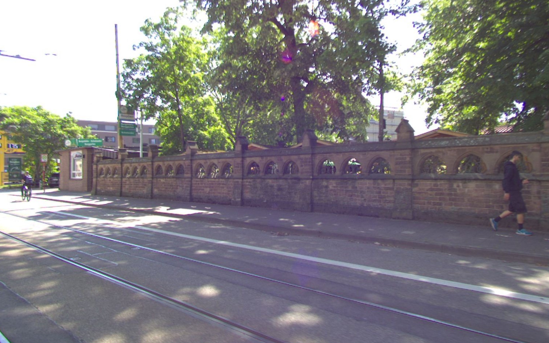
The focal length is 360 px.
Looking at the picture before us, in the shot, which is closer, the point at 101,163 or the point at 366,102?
the point at 366,102

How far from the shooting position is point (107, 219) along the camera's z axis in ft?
43.6

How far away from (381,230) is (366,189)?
2198 mm

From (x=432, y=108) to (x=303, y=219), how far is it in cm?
2305

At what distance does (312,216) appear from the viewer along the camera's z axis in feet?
40.0

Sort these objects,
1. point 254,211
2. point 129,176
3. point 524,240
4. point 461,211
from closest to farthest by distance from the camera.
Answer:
point 524,240, point 461,211, point 254,211, point 129,176

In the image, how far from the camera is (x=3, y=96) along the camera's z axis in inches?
755

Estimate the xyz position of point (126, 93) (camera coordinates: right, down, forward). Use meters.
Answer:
(-8.14, -4.14, 19.92)

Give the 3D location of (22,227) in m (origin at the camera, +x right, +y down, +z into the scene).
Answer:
(-7.47, 1.63, 10.78)

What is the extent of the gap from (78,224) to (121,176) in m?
10.8

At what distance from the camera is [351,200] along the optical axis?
460 inches

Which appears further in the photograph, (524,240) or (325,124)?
(325,124)

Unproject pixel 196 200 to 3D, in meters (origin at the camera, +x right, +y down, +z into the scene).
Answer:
(-3.63, 1.31, 16.96)

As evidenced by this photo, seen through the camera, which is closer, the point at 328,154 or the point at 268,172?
the point at 328,154

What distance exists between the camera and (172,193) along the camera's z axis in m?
18.4

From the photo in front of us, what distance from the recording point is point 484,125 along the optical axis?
2663 centimetres

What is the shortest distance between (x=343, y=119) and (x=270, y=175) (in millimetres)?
6018

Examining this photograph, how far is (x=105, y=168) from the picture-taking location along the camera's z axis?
23.5 meters

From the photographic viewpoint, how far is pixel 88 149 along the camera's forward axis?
27856mm

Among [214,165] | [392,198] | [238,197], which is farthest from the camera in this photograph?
[214,165]

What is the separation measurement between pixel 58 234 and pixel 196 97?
45.8 feet

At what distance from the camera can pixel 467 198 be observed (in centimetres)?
945

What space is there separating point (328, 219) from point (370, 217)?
1.27 m
